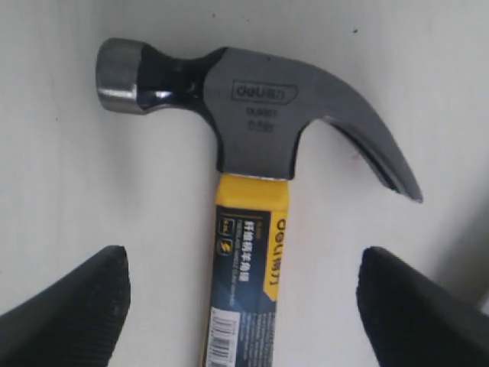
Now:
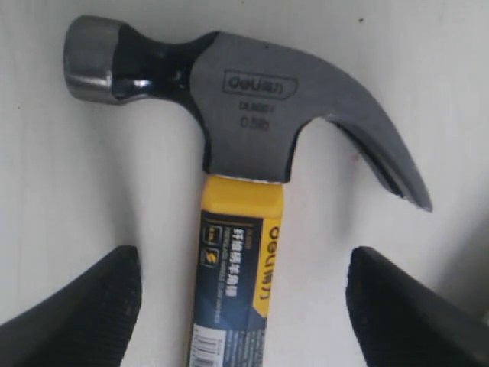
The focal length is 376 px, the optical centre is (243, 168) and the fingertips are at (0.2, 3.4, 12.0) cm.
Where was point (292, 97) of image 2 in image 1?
[292, 102]
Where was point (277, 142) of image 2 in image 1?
[281, 143]
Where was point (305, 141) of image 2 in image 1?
[307, 141]
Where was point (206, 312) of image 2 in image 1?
[222, 296]
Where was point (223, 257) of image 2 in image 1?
[236, 246]
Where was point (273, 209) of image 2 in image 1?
[280, 203]
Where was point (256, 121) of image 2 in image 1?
[261, 124]
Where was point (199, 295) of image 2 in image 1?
[216, 281]
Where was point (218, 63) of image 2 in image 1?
[227, 74]
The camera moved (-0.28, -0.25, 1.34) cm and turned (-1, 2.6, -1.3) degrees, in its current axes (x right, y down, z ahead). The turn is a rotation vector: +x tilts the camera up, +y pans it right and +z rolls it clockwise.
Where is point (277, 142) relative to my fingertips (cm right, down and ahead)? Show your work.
Same point in image 1: (281, 143)
Lens distortion: small
With the camera's turn undone = (281, 143) rotated by (1, -2.6, 1.3) degrees = (264, 137)
Shift in x = 264 − 277 = -13 px
Pixels from centre = 264 − 243 = 21 px
Depth = (focal length × move right − pixels from centre × move ahead) / shift = (376 × (-0.28) − 21 × 1.34) / (-13) = (-105.28 − 28.14) / (-13) = -133.42 / (-13) = 10.3 cm
Right of the camera = (x − centre x) × depth / focal length = (277 − 243) × 10.3 / 376 = 0.9 cm
Down from the camera = (y − centre y) × depth / focal length = (142 − 168) × 10.3 / 376 = -0.7 cm
From the fingertips = (right, down, depth) − fingertips = (0.9, -0.7, 10.3) − (0.2, 3.4, 12.0) = (0.7, -4.1, -1.7) cm
Between the fingers? no
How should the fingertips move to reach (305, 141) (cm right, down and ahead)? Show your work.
Same point in image 1: (307, 141)
Lens distortion: small
With the camera's turn undone = (307, 141) rotated by (1, -2.6, 1.3) degrees = (290, 136)
Shift in x = 290 − 305 = -15 px
Pixels from centre = 290 − 243 = 47 px
Depth = (focal length × move right − pixels from centre × move ahead) / shift = (376 × (-0.28) − 47 × 1.34) / (-15) = (-105.28 − 62.98) / (-15) = -168.26 / (-15) = 11.2 cm
Right of the camera = (x − centre x) × depth / focal length = (305 − 243) × 11.2 / 376 = 1.8 cm
Down from the camera = (y − centre y) × depth / focal length = (141 − 168) × 11.2 / 376 = -0.8 cm
From the fingertips = (right, down, depth) − fingertips = (1.8, -0.8, 11.2) − (0.2, 3.4, 12.0) = (1.6, -4.2, -0.8) cm
Between the fingers? no
